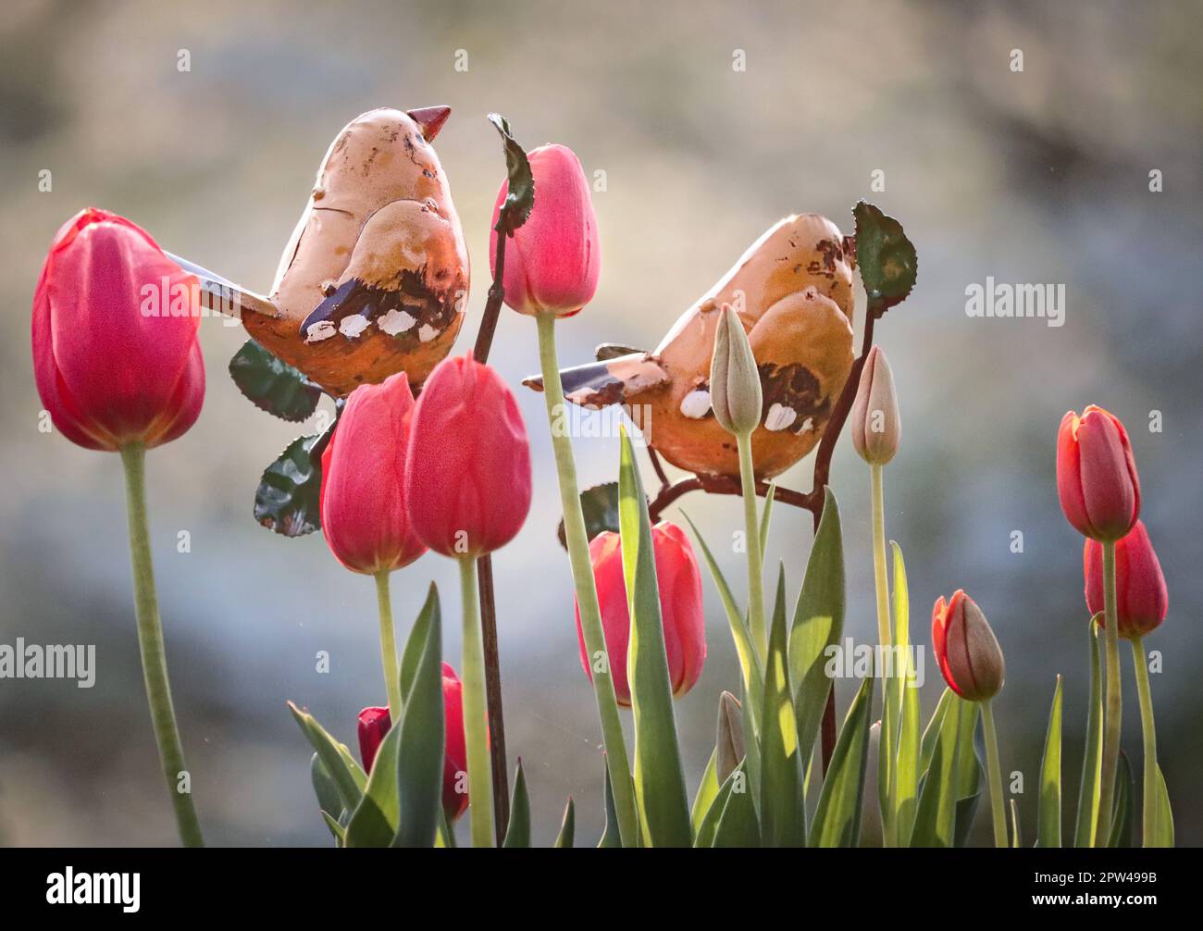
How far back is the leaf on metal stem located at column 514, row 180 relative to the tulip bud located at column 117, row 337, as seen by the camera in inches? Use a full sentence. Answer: Along the optical axis, the leaf on metal stem located at column 514, row 180 is offset behind the tulip bud located at column 117, row 337 by 2.2 inches.
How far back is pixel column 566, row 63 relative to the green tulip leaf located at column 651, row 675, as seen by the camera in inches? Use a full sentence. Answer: Along the optical axis, pixel column 566, row 63 is offset behind the green tulip leaf located at column 651, row 675 by 4.9 inches.
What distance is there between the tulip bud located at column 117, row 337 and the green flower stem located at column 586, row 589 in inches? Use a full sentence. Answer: The 3D distance between the tulip bud located at column 117, row 337 and the green flower stem located at column 586, row 589 comes to 5.0 inches.
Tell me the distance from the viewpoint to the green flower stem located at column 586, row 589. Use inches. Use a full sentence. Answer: The depth of the green flower stem located at column 586, row 589 is 16.2 inches.
